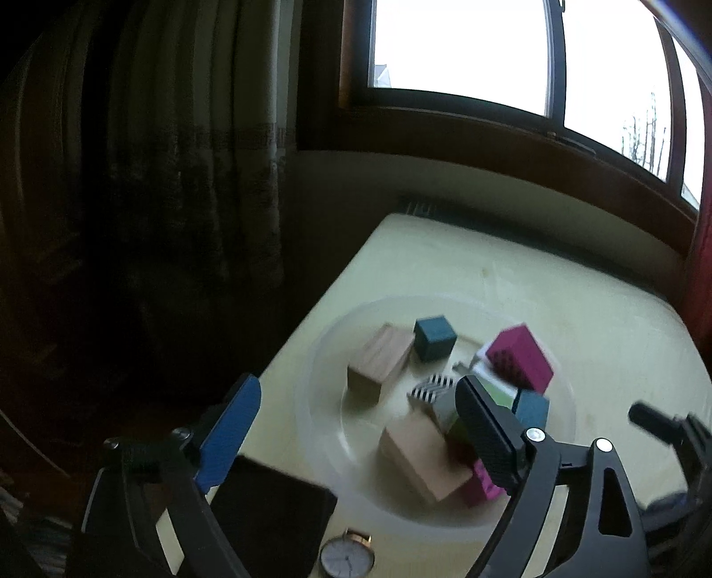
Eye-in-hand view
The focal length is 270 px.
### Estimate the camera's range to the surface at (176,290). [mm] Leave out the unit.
660

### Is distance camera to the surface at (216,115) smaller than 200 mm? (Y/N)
N.

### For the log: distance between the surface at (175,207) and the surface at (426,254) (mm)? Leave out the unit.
589

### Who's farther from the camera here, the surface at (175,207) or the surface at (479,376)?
surface at (175,207)

